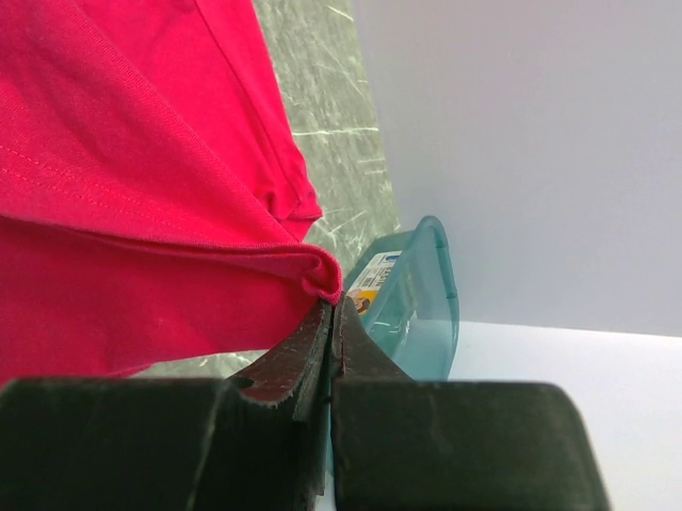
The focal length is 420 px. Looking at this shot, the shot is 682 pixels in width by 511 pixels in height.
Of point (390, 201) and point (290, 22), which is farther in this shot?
point (390, 201)

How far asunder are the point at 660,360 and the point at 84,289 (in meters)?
0.68

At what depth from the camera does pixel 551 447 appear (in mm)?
30

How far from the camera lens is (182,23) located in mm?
312

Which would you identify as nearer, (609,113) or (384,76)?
(609,113)

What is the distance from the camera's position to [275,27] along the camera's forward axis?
418 millimetres

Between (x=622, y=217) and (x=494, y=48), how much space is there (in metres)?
0.27

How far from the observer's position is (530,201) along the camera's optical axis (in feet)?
1.92

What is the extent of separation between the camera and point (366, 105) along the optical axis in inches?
23.31

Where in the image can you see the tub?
(410, 303)

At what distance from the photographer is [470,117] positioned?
56.3cm

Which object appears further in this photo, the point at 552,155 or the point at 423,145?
the point at 423,145

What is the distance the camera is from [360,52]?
575mm

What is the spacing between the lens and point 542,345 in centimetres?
65.4

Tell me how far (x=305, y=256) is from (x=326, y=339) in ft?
0.17

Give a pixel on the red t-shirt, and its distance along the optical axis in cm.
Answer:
(139,181), 23.2 cm

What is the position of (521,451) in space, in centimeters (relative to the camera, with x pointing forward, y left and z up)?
(3.0, -1.3, -1.4)

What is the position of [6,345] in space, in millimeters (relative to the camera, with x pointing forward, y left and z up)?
(207, 171, -46)

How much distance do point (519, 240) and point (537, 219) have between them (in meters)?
0.04
